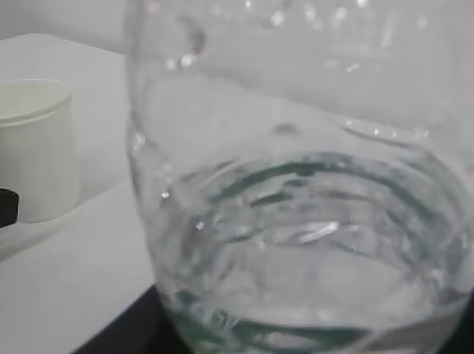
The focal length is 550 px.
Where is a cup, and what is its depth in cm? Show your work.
Position in the image: (19, 151)
Endpoints: (12, 82), (26, 221)
Span in the image = √((26 − 12)² + (221 − 82)²) = 140 px
Actual span ≈ 10.2 cm
Distance = focal length × actual span / span in the image = 550 × 10.2 / 140 = 40.1 cm
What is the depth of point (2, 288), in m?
0.348
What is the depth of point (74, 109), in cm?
57.9
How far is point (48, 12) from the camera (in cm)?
78.0
